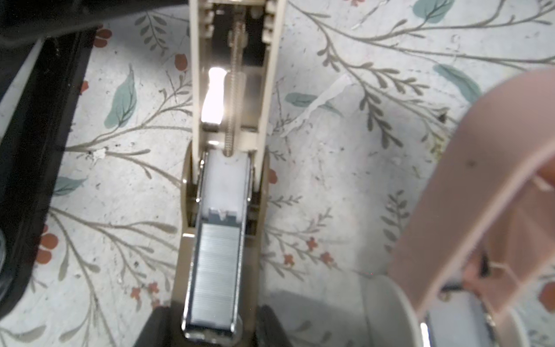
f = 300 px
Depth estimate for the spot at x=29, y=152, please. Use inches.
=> 4.0
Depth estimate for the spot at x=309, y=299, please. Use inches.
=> 4.2
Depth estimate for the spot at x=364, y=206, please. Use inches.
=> 4.7
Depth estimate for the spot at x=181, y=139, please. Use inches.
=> 4.7
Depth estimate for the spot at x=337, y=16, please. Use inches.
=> 6.0
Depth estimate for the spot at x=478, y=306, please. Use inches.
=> 3.5
